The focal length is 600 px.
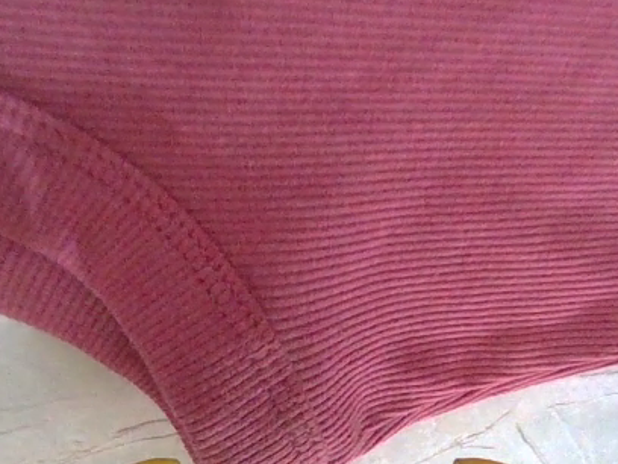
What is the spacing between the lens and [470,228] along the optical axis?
0.112m

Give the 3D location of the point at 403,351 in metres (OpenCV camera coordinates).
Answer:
(0.018, 0.023, 0.114)

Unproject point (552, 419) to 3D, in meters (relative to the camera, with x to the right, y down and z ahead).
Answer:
(0.057, 0.043, 0.135)

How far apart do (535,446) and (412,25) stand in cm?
9.9

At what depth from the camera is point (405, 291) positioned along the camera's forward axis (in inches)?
4.37

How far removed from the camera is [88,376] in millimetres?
104

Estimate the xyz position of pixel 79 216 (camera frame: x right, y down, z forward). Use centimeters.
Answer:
(-3.5, -0.2, 9.0)

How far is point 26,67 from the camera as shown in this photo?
0.087m

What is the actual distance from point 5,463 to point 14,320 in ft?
0.095

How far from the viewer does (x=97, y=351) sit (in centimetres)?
9.9

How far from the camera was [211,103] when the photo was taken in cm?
9.4

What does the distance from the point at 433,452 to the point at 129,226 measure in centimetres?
8.4

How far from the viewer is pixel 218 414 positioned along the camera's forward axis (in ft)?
0.327

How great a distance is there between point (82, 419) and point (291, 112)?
0.217 feet

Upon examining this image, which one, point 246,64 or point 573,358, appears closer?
point 246,64

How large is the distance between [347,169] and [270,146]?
1.4cm

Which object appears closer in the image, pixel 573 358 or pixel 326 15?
pixel 326 15

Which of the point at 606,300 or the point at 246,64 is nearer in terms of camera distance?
the point at 246,64

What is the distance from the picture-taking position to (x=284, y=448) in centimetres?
10.4

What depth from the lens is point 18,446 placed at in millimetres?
105

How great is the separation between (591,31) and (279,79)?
5.6 cm
